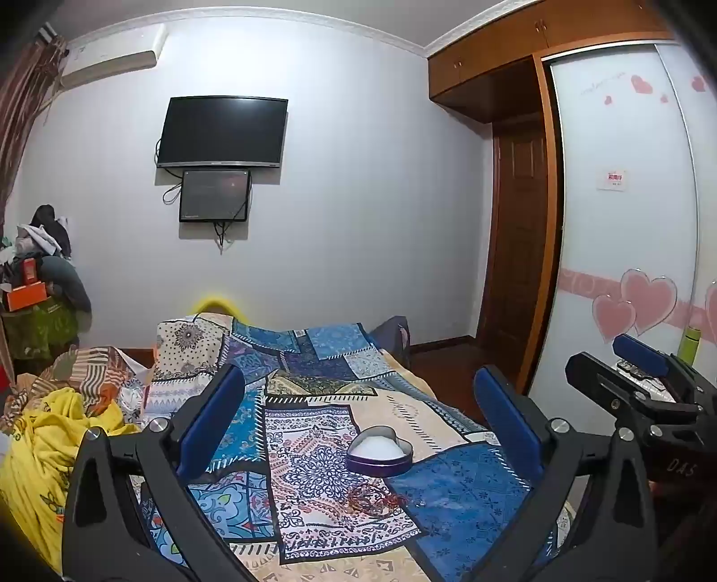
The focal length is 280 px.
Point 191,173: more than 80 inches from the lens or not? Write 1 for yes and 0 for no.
0
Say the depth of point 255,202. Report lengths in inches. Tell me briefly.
Depth: 56.5 inches.
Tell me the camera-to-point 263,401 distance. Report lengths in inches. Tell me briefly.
It's about 18.5 inches away.
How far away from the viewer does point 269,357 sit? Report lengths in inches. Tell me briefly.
Roughly 32.9 inches.
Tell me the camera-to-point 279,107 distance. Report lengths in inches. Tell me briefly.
Depth: 50.6 inches.
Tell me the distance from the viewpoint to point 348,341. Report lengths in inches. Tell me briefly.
38.2 inches from the camera.
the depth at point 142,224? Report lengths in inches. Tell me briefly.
Somewhere near 46.2 inches.
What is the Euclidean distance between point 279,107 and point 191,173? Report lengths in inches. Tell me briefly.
My estimate is 24.3 inches.
